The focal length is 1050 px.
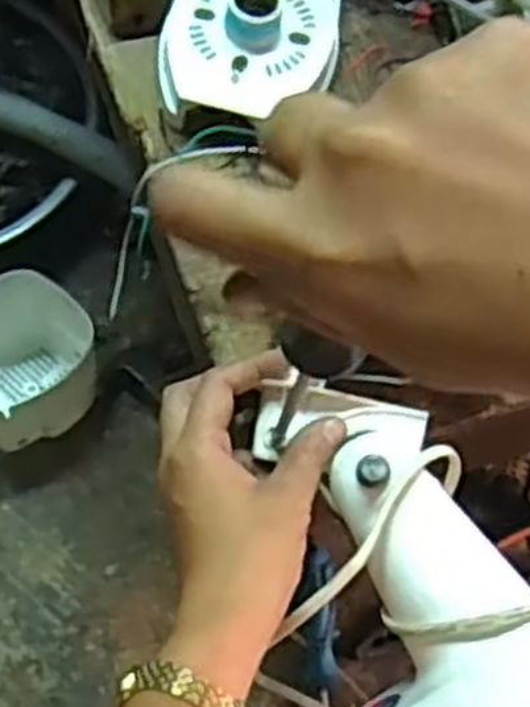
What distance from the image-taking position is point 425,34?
0.671 metres

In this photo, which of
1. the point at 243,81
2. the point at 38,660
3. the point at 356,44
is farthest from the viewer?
the point at 38,660

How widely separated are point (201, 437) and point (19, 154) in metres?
0.477

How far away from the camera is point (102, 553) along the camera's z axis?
83.6 centimetres

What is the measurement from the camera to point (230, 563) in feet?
1.478

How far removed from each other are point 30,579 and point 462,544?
0.442 metres

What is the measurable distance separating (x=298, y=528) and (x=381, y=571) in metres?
0.053

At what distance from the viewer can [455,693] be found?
18.30 inches

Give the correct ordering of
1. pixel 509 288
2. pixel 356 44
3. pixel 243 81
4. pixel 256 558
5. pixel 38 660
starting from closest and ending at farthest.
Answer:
pixel 509 288
pixel 256 558
pixel 243 81
pixel 356 44
pixel 38 660

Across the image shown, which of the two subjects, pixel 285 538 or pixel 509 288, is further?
pixel 285 538

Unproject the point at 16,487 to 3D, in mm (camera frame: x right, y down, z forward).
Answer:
(-207, 112, 858)

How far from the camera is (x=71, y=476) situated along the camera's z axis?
86.6cm

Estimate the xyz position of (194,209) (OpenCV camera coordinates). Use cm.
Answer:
(-1.7, -3.4, 24.6)

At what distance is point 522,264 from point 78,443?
0.698 m

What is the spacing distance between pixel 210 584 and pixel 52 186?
0.531 metres

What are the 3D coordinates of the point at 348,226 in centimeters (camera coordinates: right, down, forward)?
(1.8, -2.7, 22.7)

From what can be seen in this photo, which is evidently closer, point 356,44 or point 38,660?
point 356,44

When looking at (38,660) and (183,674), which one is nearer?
(183,674)

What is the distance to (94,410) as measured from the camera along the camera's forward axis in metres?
0.874

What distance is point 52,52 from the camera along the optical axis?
0.900m

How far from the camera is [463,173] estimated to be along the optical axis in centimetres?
21.8

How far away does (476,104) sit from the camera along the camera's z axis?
0.220m
